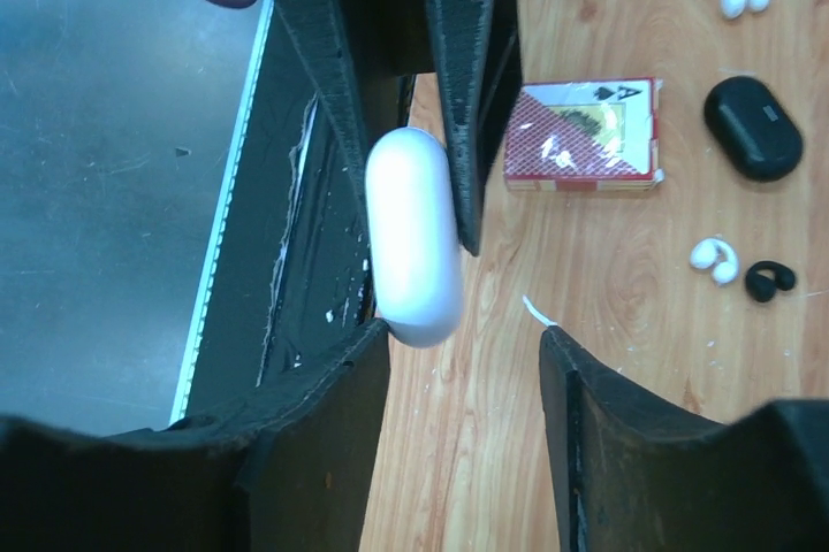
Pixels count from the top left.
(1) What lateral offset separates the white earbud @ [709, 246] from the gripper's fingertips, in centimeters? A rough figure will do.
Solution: 14 right
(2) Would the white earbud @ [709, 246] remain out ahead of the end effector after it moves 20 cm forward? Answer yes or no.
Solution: No.
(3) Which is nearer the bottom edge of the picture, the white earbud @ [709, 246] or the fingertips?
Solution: The fingertips.
